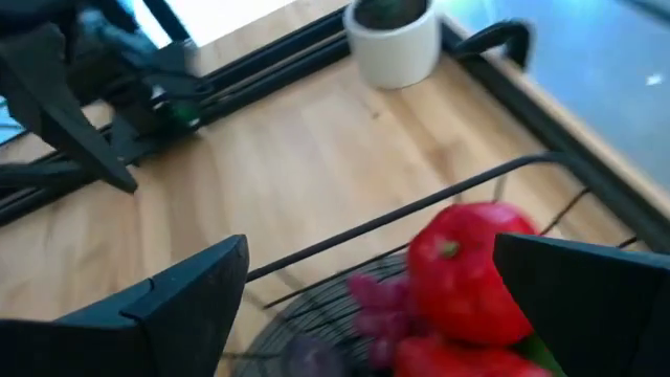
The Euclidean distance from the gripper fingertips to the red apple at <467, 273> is 6.1 centimeters.
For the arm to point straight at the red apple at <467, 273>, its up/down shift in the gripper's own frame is 3.0 centimeters down.
